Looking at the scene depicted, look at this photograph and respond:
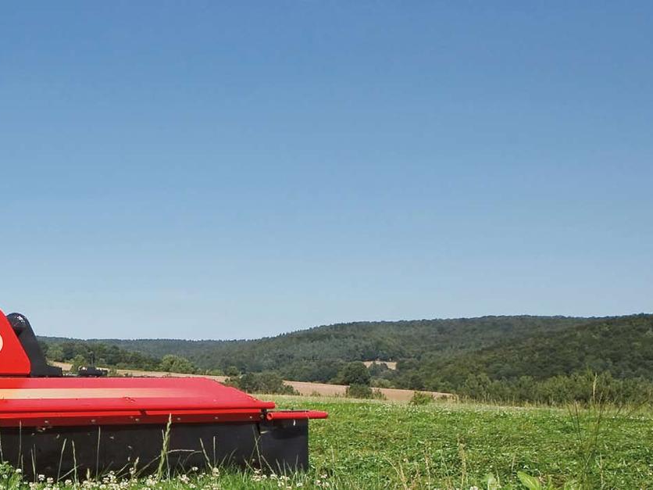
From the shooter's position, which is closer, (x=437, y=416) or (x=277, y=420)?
(x=277, y=420)

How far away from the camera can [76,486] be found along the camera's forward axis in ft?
20.8

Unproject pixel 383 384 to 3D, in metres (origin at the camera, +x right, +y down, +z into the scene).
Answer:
(4.52, 11.01, 66.70)

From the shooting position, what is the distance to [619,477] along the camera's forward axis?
32.1 feet

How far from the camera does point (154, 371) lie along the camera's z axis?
21480mm

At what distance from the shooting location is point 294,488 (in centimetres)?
618

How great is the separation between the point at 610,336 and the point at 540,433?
65957mm

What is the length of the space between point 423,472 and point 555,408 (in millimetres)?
15417

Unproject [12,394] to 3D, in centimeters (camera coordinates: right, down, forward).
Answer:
(-276, 131, 751)

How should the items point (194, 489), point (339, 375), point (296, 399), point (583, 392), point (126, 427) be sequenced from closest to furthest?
point (194, 489), point (126, 427), point (296, 399), point (583, 392), point (339, 375)

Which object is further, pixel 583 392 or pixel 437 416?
pixel 583 392

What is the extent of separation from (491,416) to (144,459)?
12.3 meters

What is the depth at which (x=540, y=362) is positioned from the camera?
69778 mm

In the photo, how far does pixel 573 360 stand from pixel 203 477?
6554cm

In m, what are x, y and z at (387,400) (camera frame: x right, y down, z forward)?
(2.31, 5.94, 32.38)

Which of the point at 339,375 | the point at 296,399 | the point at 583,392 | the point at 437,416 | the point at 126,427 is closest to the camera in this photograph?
the point at 126,427

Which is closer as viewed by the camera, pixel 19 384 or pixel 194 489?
pixel 194 489

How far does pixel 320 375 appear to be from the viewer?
7620cm

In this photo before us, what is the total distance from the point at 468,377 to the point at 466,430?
51.9 metres

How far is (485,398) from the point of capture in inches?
1369

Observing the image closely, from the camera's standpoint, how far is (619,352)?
66519 mm

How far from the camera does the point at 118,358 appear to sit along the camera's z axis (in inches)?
744

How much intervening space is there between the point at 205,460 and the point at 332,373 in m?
69.2
